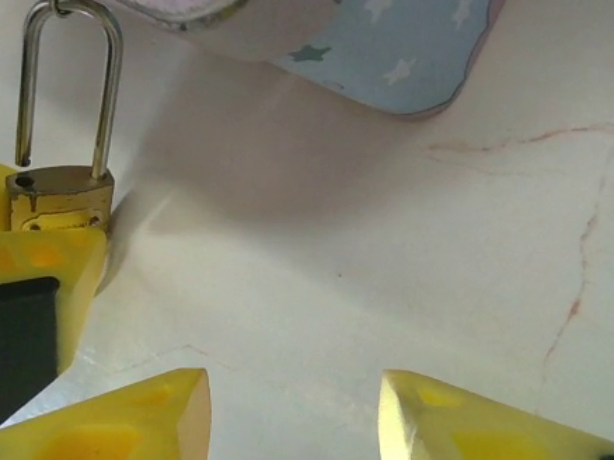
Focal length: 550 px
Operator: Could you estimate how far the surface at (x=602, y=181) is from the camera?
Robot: roughly 10.6 centimetres
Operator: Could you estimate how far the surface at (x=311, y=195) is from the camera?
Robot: roughly 14.0 centimetres
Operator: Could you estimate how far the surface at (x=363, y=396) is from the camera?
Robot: roughly 13.2 centimetres
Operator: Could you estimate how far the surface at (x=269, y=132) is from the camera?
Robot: roughly 14.7 centimetres
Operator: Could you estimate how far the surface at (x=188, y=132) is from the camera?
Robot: roughly 16.3 centimetres
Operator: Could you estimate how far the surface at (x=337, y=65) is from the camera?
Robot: roughly 9.0 centimetres
